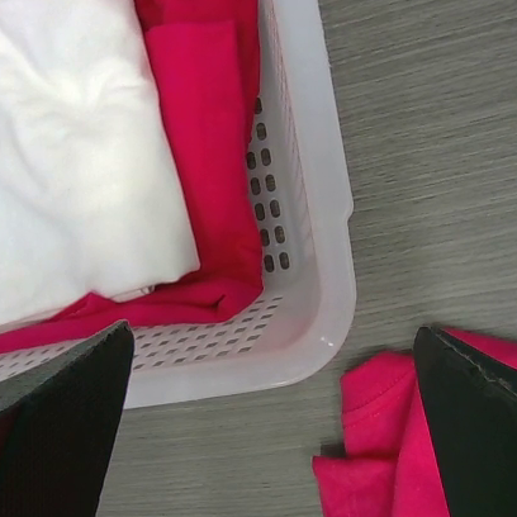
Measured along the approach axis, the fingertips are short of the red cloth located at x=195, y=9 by 18.9cm.
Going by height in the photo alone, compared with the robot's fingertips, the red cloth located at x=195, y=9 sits higher.
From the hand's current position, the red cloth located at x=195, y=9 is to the left.
